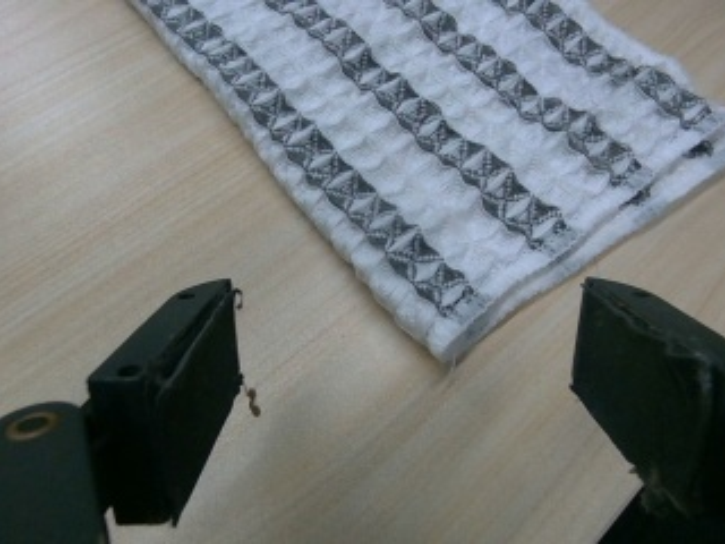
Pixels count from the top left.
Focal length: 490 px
**What's the range from the camera to the spot at (232, 223)? (in centimeters) Return JSON.**
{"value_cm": 14.8}

**What's the range from the camera to the spot at (499, 431)? (in centimeters) Return JSON.**
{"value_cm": 12.0}

**What's the range from the camera to the spot at (7, 225)? (in centimeters) Return JSON.**
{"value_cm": 14.8}

**What's the range from the camera to the spot at (152, 493)? (in centimeters) Return JSON.**
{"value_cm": 6.7}

